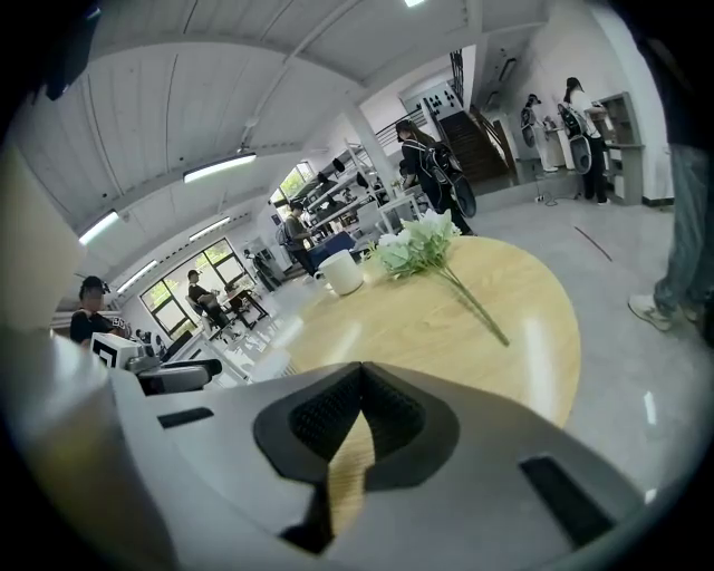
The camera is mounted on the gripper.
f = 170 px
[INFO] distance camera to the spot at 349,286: 0.405 meters
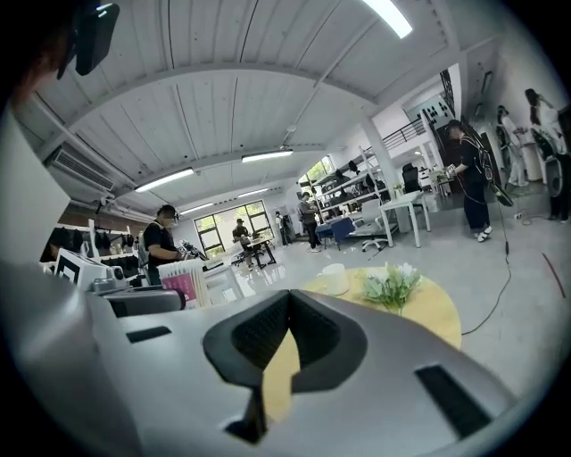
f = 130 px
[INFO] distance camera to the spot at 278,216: 5.032 meters
